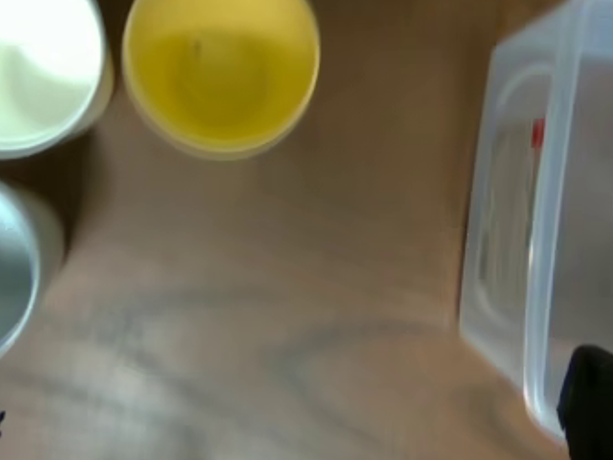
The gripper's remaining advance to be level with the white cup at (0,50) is 0.21 m.
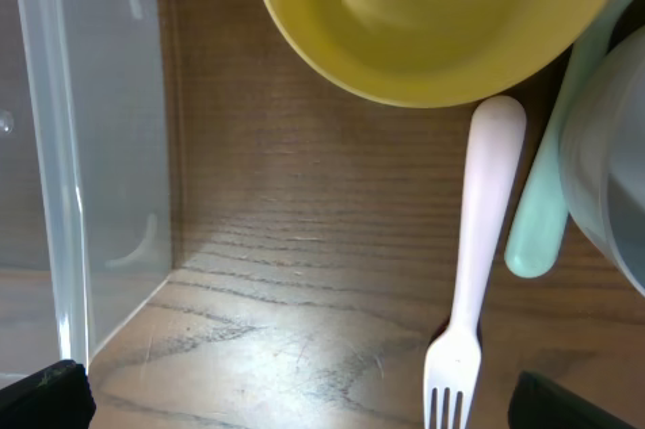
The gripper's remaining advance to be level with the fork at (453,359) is 0.10 m.
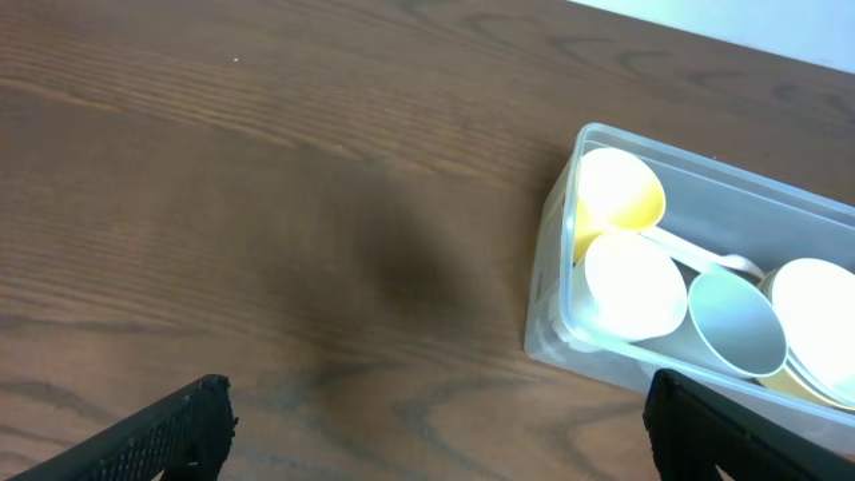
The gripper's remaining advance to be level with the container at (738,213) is 0.29 m.
